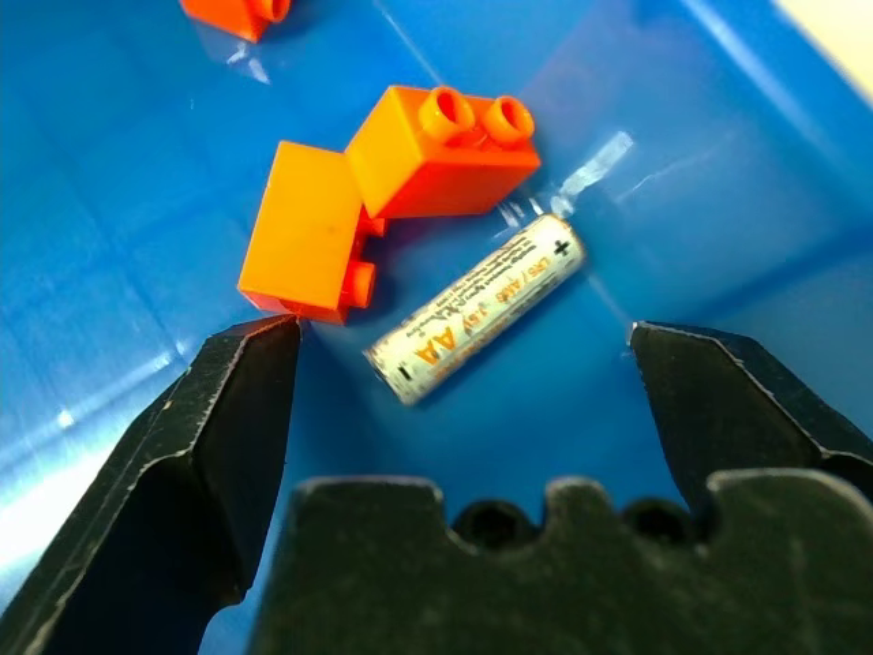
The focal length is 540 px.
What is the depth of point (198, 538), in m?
0.062
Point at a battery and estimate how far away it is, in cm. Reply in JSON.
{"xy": [475, 307], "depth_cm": 10.1}
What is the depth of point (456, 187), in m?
0.102
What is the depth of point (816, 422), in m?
0.063
